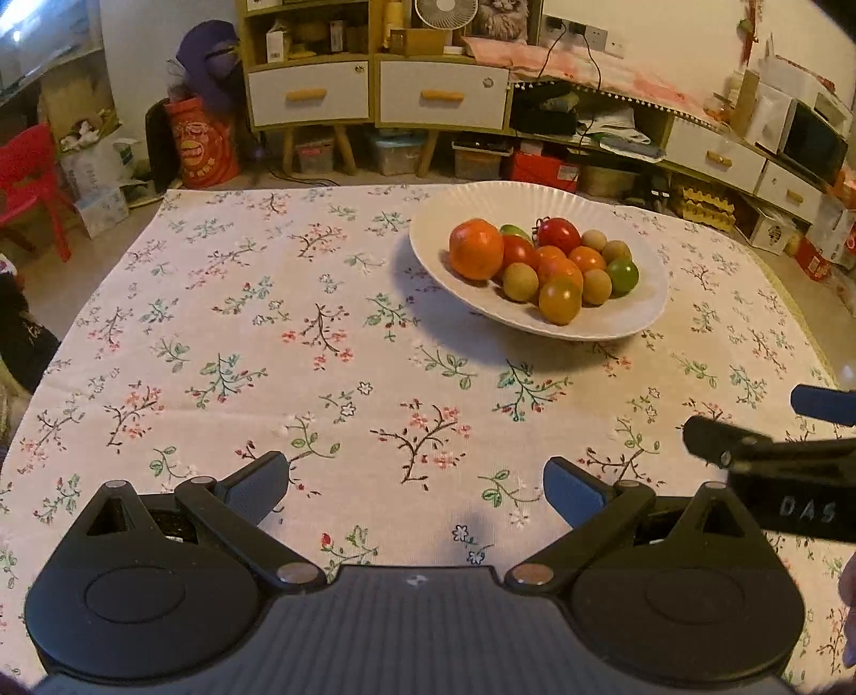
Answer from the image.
Question: Moving the green fruit near (622, 271) the least distance sideways to touch a side border, which border, right or left, would it touch?
Answer: Right

Question: With the camera turned upside down around its lens axis, which side of the green fruit near (622, 271) would the orange tomato near (476, 249) be on, left or right?
Answer: Right

